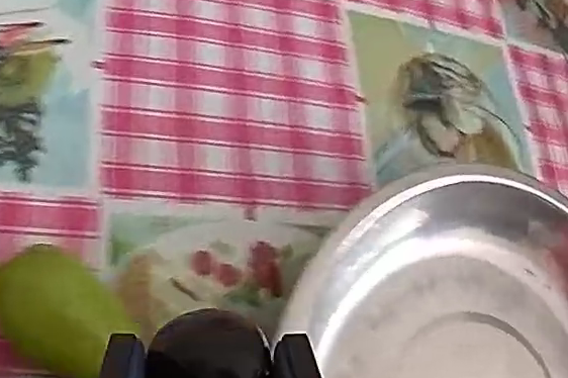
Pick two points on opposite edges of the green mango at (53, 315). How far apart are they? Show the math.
True size: about 3.6 cm
Edge pixels: (17, 352), (95, 274)
Apparent size = sqrt((95 - 17)^2 + (352 - 274)^2) = 110 px
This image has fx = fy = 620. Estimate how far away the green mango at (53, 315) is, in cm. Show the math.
Depth = focal length * true size / apparent size = 620 * 3.6 / 110 = 20.3 cm
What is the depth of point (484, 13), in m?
0.356
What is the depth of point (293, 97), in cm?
28.7
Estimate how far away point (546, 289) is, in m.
0.282
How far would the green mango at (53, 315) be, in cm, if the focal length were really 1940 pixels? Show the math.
Depth = focal length * true size / apparent size = 1940 * 3.6 / 110 = 63.5 cm
